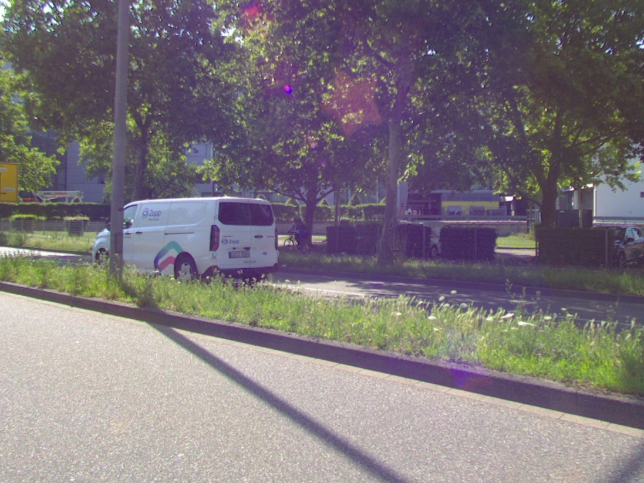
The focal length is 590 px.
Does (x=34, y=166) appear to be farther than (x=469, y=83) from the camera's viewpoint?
Yes

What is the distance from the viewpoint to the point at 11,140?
48.1m

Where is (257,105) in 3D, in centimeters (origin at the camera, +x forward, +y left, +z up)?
(3544, 394, 808)

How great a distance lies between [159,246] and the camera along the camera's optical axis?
12.9 metres

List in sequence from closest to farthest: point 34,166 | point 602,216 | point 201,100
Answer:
point 201,100 → point 34,166 → point 602,216

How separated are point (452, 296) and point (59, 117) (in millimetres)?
21509

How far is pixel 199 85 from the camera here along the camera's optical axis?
2570 centimetres

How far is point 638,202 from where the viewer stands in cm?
6273

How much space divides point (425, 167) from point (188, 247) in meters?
16.2

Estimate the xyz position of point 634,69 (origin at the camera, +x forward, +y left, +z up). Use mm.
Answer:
(18215, -10017, 5351)

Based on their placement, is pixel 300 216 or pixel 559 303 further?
pixel 300 216

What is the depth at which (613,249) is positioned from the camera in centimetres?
2045

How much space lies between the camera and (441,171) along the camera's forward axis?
2674cm

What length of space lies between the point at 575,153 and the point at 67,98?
19142mm

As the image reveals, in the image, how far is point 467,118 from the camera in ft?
72.4

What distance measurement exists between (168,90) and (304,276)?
1475 centimetres

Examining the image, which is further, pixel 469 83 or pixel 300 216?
pixel 469 83

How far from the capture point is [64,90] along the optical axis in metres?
23.9

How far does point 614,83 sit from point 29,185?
45.6 meters

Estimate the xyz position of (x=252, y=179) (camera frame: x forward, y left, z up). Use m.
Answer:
(38.59, 4.57, 4.00)

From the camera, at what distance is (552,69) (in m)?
14.6

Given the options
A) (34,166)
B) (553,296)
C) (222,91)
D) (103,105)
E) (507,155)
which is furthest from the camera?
(34,166)

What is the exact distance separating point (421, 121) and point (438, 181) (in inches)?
287
